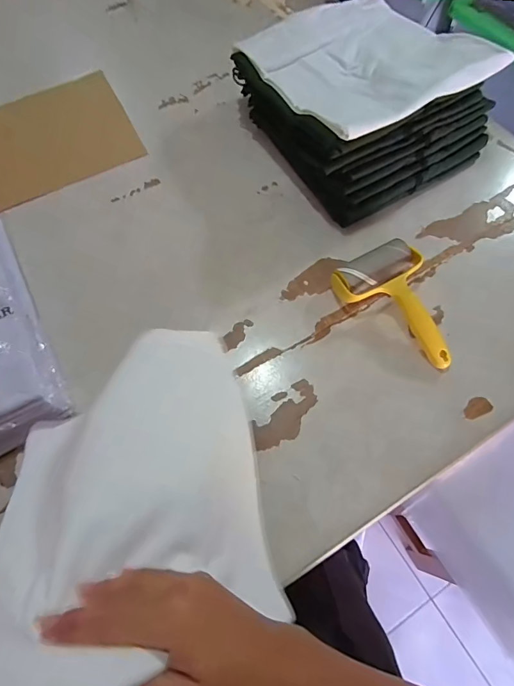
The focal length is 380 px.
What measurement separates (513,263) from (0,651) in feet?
2.117

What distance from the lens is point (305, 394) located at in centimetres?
47.3

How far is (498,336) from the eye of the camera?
475 mm

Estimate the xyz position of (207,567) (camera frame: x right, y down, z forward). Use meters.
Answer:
(-0.039, 0.180, 0.309)

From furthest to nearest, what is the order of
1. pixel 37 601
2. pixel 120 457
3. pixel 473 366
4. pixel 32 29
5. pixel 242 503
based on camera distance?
pixel 32 29
pixel 473 366
pixel 242 503
pixel 120 457
pixel 37 601

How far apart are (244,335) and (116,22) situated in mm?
839

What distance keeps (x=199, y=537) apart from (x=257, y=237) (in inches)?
16.56

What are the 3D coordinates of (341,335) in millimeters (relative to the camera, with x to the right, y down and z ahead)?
(112, -9, 501)

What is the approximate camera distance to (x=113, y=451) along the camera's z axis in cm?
31.5

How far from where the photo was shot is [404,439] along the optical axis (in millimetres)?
438

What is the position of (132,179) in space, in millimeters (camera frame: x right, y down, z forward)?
(-206, -271, 631)

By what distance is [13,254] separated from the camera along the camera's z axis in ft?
1.803

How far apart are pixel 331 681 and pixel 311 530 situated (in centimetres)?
19.0

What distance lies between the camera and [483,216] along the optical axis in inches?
22.30

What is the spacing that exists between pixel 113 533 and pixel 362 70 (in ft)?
2.168

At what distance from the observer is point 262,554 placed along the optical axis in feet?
1.232

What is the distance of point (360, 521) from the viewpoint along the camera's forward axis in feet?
1.344

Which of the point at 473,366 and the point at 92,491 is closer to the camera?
the point at 92,491

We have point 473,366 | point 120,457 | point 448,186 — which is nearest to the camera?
point 120,457

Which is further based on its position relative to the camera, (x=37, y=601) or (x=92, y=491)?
(x=92, y=491)

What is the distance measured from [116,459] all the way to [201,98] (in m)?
0.680

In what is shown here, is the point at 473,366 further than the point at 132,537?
Yes

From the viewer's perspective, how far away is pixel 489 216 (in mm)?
566
